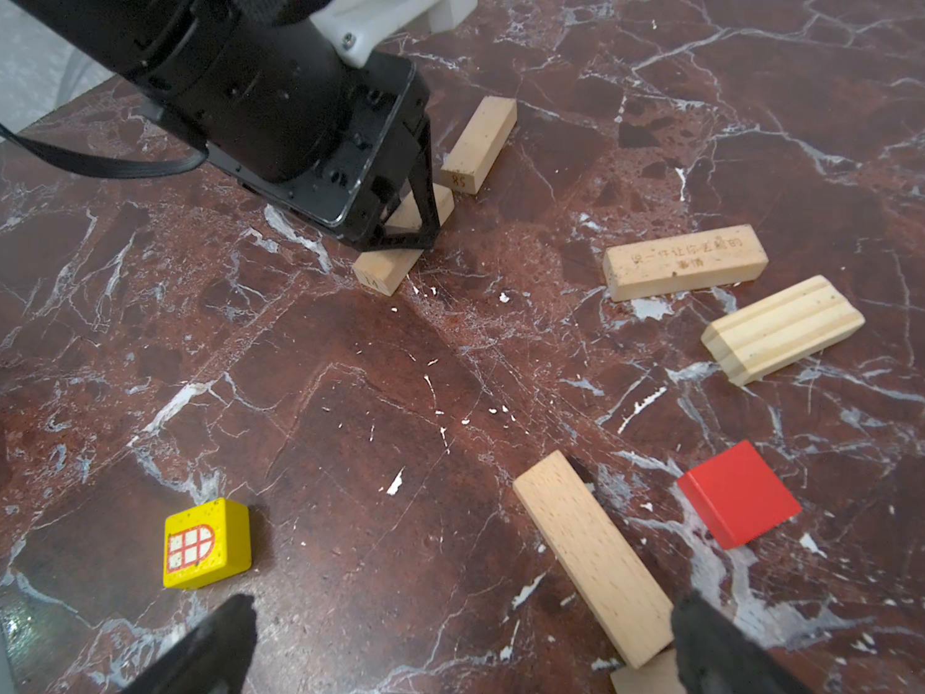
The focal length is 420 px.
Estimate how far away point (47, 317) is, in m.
0.290
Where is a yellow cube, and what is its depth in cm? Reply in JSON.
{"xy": [208, 539], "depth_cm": 18.5}
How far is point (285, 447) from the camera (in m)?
0.221
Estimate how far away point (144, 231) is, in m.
0.314
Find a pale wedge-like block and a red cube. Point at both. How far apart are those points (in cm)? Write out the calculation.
Pale wedge-like block: at (712, 257), depth ~ 21.8 cm
Red cube: at (742, 500), depth ~ 16.6 cm
Gap in the image plane ~ 10.6 cm
Depth gap = 21.8 - 16.6 = 5.2 cm
Total distance = sqrt(gap in the image plane**2 + depth gap**2) = sqrt(10.6**2 + 5.2**2) = 11.8 cm
